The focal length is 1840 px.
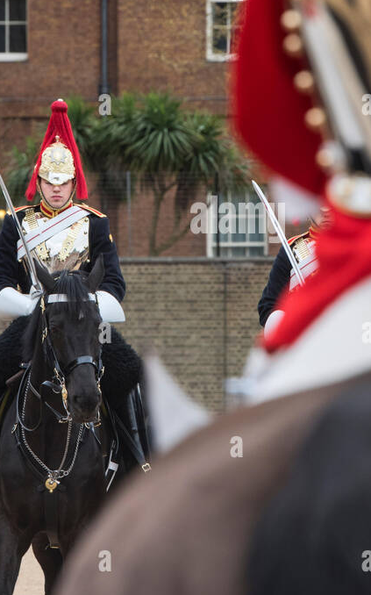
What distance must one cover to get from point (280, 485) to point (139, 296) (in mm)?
23553

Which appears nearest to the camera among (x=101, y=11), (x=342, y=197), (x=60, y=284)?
(x=342, y=197)

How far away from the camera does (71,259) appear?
9.12 m

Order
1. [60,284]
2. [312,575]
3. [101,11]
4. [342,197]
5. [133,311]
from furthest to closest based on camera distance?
[101,11] → [133,311] → [60,284] → [342,197] → [312,575]

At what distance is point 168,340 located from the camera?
83.2ft

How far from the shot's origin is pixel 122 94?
29.6 metres

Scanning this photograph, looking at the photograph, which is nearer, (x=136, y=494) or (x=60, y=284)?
(x=136, y=494)

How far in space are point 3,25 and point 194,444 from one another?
30002 mm

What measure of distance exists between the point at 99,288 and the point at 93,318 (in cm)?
100

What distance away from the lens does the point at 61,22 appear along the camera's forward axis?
3117 cm

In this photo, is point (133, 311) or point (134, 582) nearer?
point (134, 582)

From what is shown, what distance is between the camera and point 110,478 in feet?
29.2

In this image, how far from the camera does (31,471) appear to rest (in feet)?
28.5

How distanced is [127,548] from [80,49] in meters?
29.4

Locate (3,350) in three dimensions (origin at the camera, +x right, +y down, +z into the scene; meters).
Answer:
(-0.87, 0.25, 8.89)

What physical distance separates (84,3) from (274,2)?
95.6 ft

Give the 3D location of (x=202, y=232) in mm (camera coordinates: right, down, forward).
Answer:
(257, -995, 28443)

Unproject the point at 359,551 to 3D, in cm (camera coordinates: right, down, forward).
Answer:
(18, 26, 192)

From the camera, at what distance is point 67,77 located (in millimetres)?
31204

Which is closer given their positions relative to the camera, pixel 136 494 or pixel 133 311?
pixel 136 494

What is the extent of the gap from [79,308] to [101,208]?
1902 cm

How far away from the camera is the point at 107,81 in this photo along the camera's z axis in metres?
31.1

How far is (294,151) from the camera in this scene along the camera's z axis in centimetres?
249
